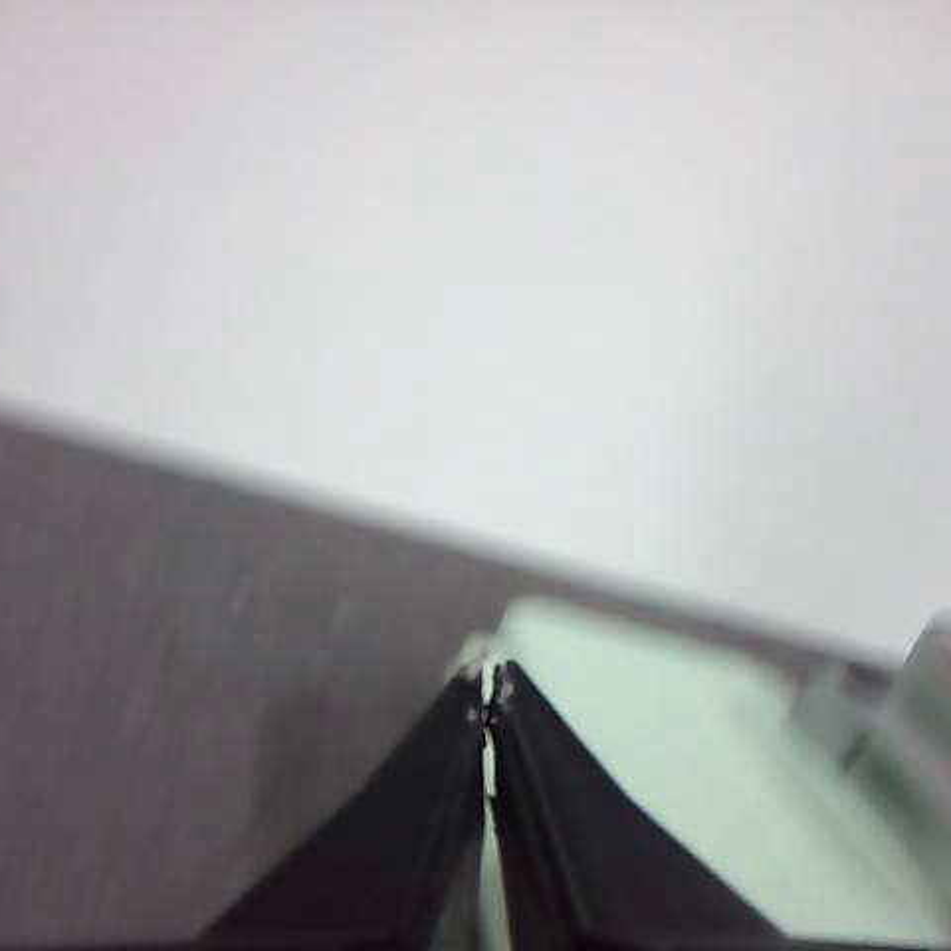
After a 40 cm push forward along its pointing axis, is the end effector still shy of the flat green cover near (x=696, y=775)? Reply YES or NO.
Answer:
NO
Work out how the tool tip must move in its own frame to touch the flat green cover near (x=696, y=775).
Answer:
The fingertips will meet the flat green cover near (x=696, y=775) after a gripper-frame move of 3.1 in to the right, 6.2 in down and 7.1 in forward.
